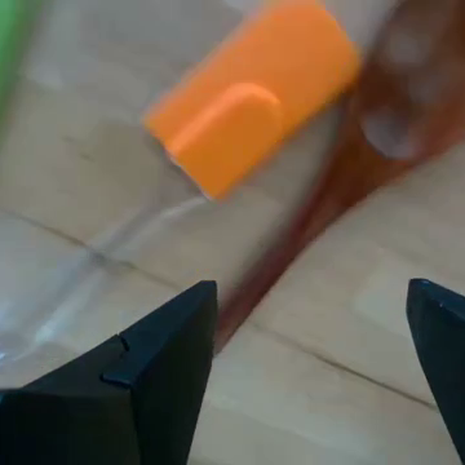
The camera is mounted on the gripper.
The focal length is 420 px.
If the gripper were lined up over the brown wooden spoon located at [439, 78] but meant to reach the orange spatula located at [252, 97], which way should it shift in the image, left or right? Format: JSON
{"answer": "left"}
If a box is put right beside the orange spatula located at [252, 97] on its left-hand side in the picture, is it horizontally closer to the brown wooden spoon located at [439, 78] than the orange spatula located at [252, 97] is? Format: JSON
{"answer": "no"}
